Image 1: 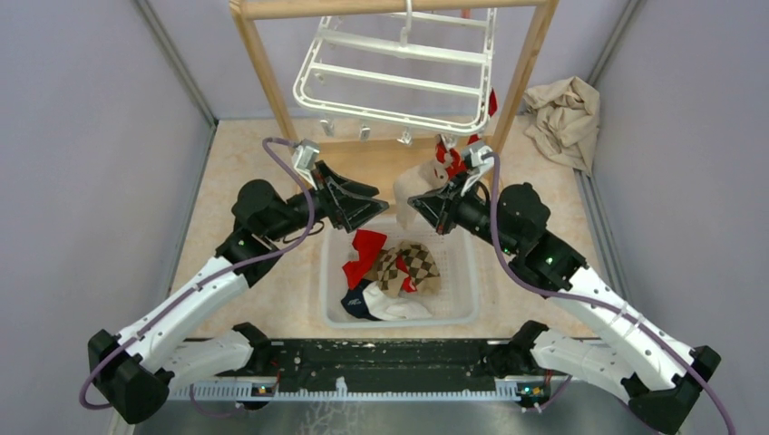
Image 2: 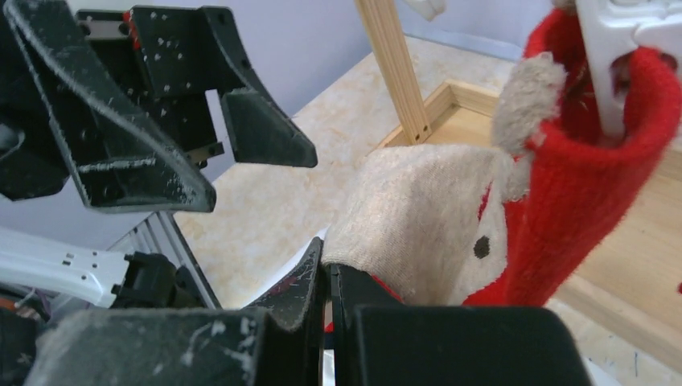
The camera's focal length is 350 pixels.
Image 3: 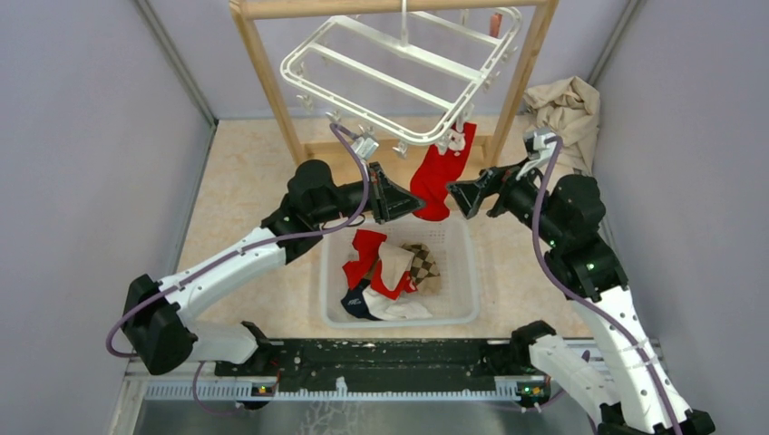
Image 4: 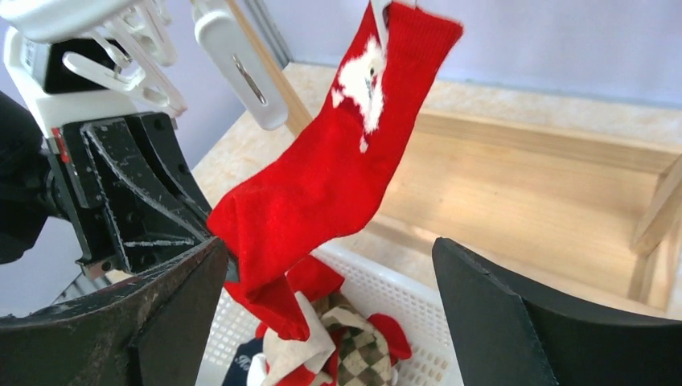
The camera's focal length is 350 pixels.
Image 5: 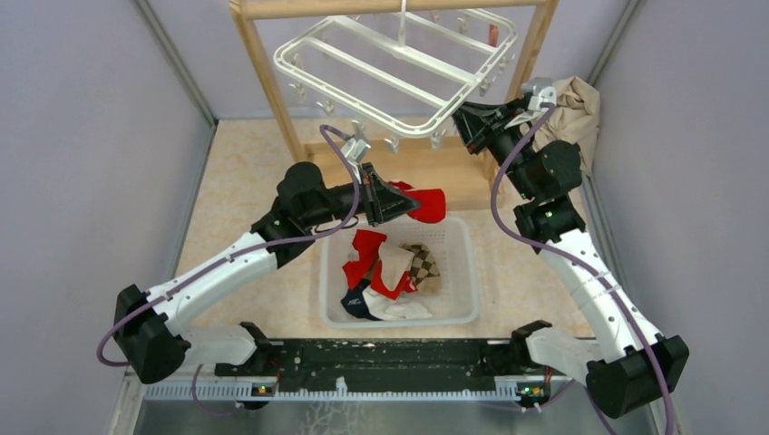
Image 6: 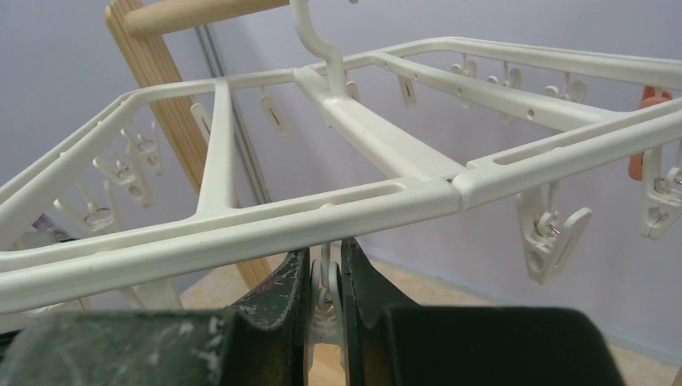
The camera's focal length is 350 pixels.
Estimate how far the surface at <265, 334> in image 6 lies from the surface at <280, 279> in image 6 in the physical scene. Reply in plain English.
The 3D distance between the surface at <280, 279> in image 6 and the surface at <265, 334> in image 6 comes to 53 millimetres.

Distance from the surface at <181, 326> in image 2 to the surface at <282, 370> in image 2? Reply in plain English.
Straight-line distance, the surface at <282, 370> in image 2 to the surface at <181, 326> in image 2: 20 millimetres.

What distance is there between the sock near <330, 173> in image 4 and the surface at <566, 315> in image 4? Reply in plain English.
The sock near <330, 173> in image 4 and the surface at <566, 315> in image 4 sit about 134 millimetres from each other.

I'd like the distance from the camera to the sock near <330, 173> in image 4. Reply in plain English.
In camera coordinates, the sock near <330, 173> in image 4 has a depth of 187 millimetres.

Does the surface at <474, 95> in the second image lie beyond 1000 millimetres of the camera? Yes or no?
No

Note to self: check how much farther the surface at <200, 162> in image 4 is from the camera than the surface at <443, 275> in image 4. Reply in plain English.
With the surface at <443, 275> in image 4 set to zero depth, the surface at <200, 162> in image 4 sits at 721 millimetres.

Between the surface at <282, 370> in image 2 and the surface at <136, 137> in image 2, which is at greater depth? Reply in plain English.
Looking at the surface at <282, 370> in image 2 and the surface at <136, 137> in image 2, the one further back is the surface at <136, 137> in image 2.

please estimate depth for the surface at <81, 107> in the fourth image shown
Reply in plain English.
In camera coordinates, the surface at <81, 107> in the fourth image shown has a depth of 204 millimetres.

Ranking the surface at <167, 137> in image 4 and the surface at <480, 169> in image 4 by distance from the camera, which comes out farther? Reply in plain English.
Of the two, the surface at <167, 137> in image 4 and the surface at <480, 169> in image 4, the farther is the surface at <480, 169> in image 4.

